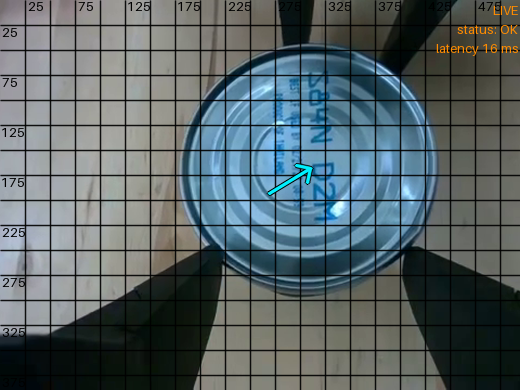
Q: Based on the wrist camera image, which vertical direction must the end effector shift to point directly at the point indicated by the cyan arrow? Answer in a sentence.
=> In my own camera frame, to point at the point indicated by the cyan arrow I have to go up.
